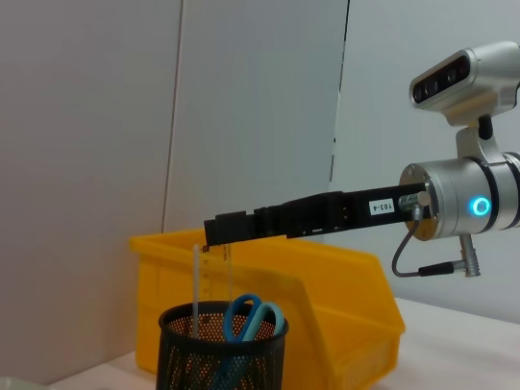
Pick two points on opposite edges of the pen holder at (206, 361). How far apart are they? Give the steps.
True size ≈ 7.5 cm
Opposite edges: (160, 345), (284, 345)
Apparent size = 284 - 160 = 124 px
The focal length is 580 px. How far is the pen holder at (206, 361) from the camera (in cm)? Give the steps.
Distance = focal length × true size / apparent size = 580 × 7.5 / 124 = 35.1 cm
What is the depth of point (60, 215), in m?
0.48
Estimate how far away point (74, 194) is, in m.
0.49
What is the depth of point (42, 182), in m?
0.47
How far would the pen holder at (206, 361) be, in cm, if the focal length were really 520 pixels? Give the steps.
Distance = focal length × true size / apparent size = 520 × 7.5 / 124 = 31.5 cm
